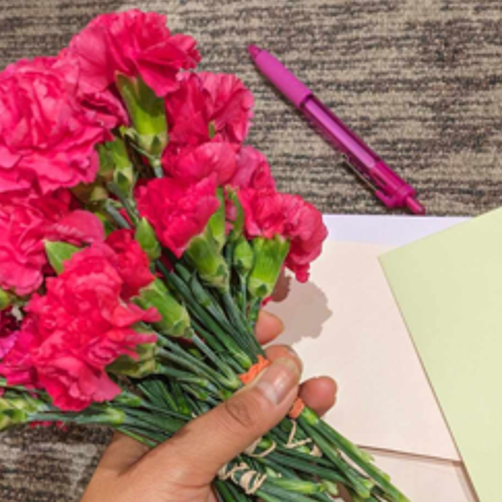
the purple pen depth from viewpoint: 60 cm
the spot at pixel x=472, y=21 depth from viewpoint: 61 cm
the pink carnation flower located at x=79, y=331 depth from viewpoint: 38 cm
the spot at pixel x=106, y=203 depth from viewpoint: 44 cm
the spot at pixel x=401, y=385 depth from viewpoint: 57 cm
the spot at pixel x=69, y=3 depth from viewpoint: 71 cm
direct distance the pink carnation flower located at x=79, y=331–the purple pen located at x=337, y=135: 29 cm
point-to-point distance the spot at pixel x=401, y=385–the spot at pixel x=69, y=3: 39 cm
